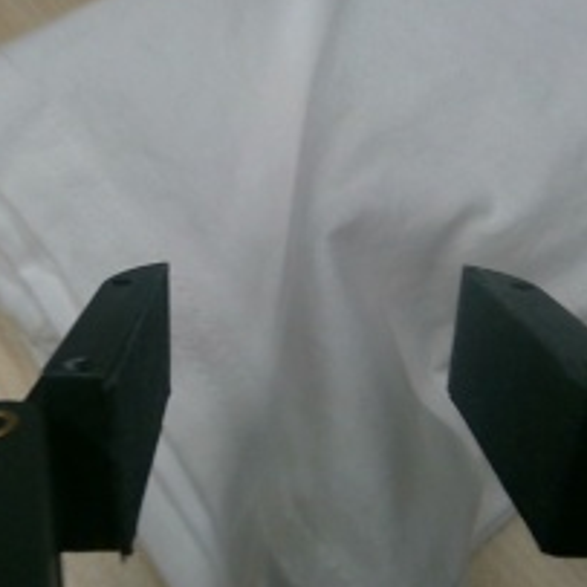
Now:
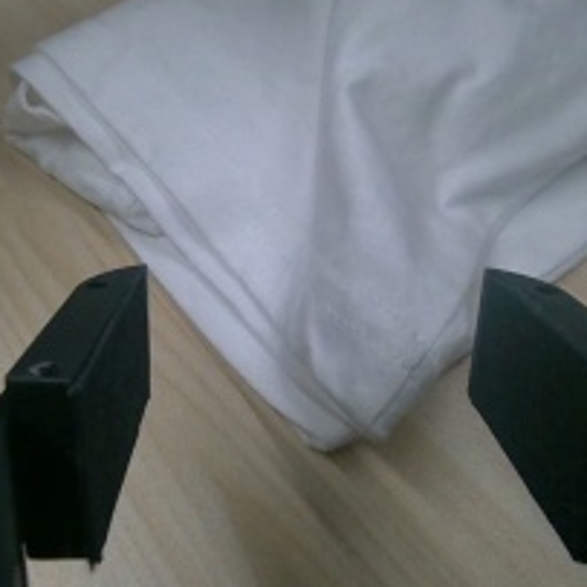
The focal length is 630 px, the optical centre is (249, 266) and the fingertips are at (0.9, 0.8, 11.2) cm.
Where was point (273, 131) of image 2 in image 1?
[228, 247]
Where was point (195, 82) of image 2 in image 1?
[132, 164]
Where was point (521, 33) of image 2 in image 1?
[554, 162]
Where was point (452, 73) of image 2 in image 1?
[463, 210]
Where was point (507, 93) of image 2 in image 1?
[528, 239]
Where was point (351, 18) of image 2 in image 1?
[339, 115]
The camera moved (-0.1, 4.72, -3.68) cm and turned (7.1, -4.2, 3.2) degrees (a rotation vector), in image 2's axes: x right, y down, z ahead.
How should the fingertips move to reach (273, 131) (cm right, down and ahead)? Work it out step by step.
Match in image 1: (228, 247)
Lens distortion: small
Corrected for the turn = (228, 247) rotated by (-7.1, 4.2, -3.2) degrees = (275, 325)
Parallax in y = 325 - 131 = 194 px
Pixels from centre = 325 - 266 = 59 px
Depth = (focal length * move down - pixels from centre * move ahead) / parallax = (630 * 4.72 - 59 * (-3.68)) / 194 = (2973.6 - (-217.12)) / 194 = 3190.72 / 194 = 16.4 cm
Right of the camera = (x - centre x) * depth / focal length = (273 - 249) * 16.4 / 630 = 0.6 cm
Down from the camera = (y - centre y) * depth / focal length = (131 - 266) * 16.4 / 630 = -3.5 cm
Offset = (right, down, depth) - fingertips = (0.6, -3.5, 16.4) - (0.9, 0.8, 11.2) = (-0.3, -4.3, 5.2) cm
Would the fingertips close on that exact spot? no
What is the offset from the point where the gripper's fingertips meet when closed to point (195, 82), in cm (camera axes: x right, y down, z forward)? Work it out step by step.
Match in image 1: (132, 164)
Lens distortion: small
Corrected for the turn = (132, 164) rotated by (-7.1, 4.2, -3.2) degrees = (177, 249)
Parallax in y = 249 - 82 = 167 px
Pixels from centre = 249 - 266 = -17 px
Depth = (focal length * move down - pixels from centre * move ahead) / parallax = (630 * 4.72 - (-17) * (-3.68)) / 167 = (2973.6 - 62.56) / 167 = 2911.04 / 167 = 17.4 cm
Right of the camera = (x - centre x) * depth / focal length = (195 - 249) * 17.4 / 630 = -1.5 cm
Down from the camera = (y - centre y) * depth / focal length = (82 - 266) * 17.4 / 630 = -5.1 cm
Offset = (right, down, depth) - fingertips = (-1.5, -5.1, 17.4) - (0.9, 0.8, 11.2) = (-2.4, -5.9, 6.2) cm
Would the fingertips close on that exact spot? no
